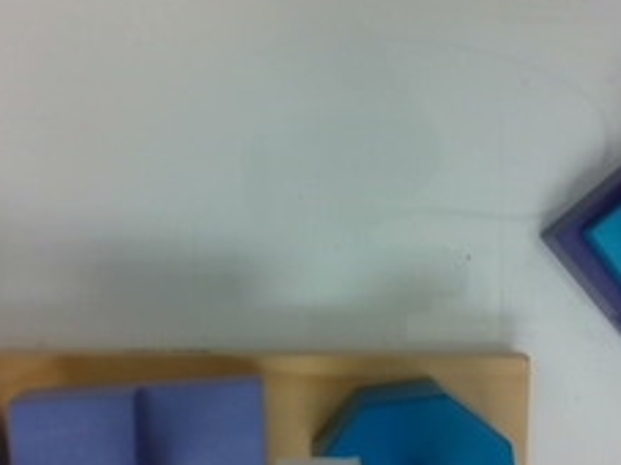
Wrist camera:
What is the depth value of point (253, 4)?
32.8 cm.

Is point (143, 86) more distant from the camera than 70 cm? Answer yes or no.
No.

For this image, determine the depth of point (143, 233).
33.1 cm.

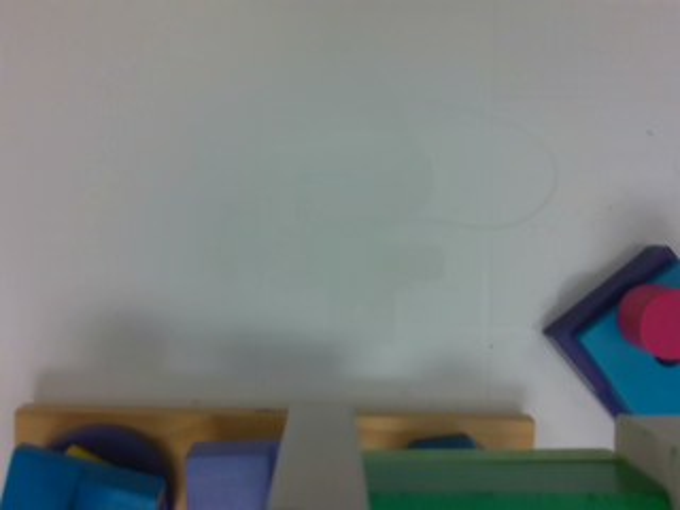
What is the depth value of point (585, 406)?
37.7 cm.

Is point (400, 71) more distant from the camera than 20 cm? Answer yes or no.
Yes.

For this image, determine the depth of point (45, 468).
29.2 cm.

